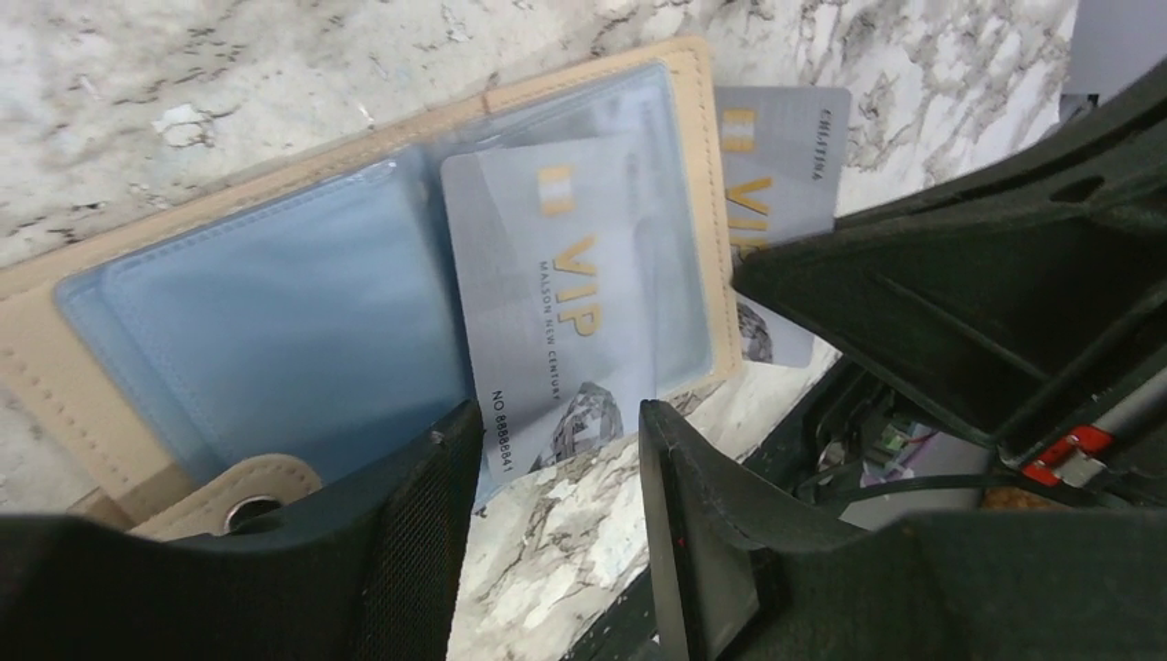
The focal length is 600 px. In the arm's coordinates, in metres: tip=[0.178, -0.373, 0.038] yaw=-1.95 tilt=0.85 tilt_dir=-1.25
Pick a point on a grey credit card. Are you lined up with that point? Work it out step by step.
Grey credit card: pixel (779, 123)
Spot straight below the gripper: (528, 394)
Gap right in the image: about 0.064 m
Gap up in the image: about 0.067 m
Image right, in the arm's axes = (cos(yaw), sin(yaw)) = (cos(-1.95), sin(-1.95)) = (-0.370, -0.929)
Image up, in the arm's axes = (-sin(yaw), cos(yaw)) = (0.929, -0.370)
Move = gap right * image right + gap up * image up = 0.064 * (-0.370, -0.929) + 0.067 * (0.929, -0.370) = (0.039, -0.084) m
New position = tip + move = (0.178, -0.373) + (0.039, -0.084) = (0.217, -0.457) m
Distance to move = sqrt(0.039^2 + (-0.084)^2) = 0.093 m
Lined up (within 0.02 m)? 0.093 >= 0.02, so no
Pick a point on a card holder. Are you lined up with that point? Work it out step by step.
Card holder: pixel (249, 320)
Spot straight below the gripper: (528, 394)
Gap right in the image: about -0.060 m
Gap up in the image: about 0.033 m
Image right, in the arm's axes = (cos(yaw), sin(yaw)) = (cos(-1.95), sin(-1.95)) = (-0.370, -0.929)
Image up, in the arm's axes = (-sin(yaw), cos(yaw)) = (0.929, -0.370)
Move = gap right * image right + gap up * image up = -0.060 * (-0.370, -0.929) + 0.033 * (0.929, -0.370) = (0.053, 0.044) m
New position = tip + move = (0.178, -0.373) + (0.053, 0.044) = (0.231, -0.329) m
Distance to move = sqrt(0.053^2 + 0.044^2) = 0.069 m
Lined up (within 0.02 m)? 0.069 >= 0.02, so no
